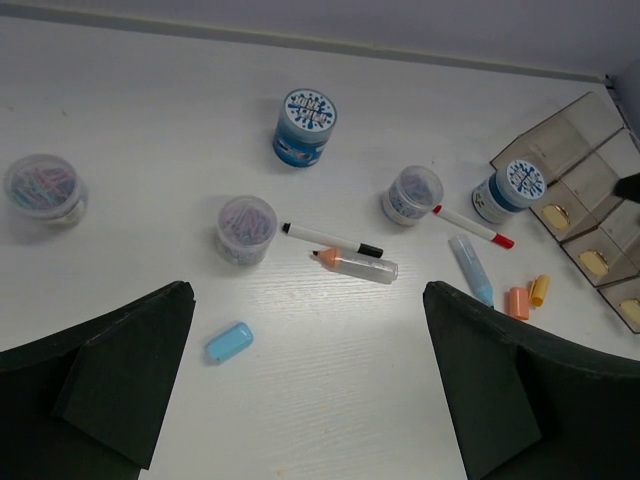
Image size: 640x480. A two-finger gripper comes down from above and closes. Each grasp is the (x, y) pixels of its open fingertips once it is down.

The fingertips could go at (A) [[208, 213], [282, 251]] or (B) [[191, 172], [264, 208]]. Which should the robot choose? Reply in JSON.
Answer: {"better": "A", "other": "finger_hits_object"}

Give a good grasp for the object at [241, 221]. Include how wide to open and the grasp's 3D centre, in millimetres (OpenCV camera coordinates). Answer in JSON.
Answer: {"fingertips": [[206, 223], [282, 242]], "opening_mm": 80, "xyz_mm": [-81, -13, 407]}

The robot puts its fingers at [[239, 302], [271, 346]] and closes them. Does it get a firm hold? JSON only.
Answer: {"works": false, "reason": "misses"}

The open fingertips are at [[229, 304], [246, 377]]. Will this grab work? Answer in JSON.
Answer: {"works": true}

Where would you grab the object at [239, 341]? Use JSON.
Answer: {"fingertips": [[218, 322], [244, 362]]}

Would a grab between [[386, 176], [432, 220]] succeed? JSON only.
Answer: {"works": true}

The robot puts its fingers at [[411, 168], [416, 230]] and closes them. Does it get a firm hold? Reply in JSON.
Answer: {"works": true}

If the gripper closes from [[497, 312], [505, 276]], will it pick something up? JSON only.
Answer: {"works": false, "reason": "misses"}

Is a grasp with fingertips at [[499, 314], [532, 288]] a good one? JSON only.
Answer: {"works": false, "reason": "blocked"}

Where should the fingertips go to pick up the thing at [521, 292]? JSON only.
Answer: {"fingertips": [[514, 285], [514, 319]]}

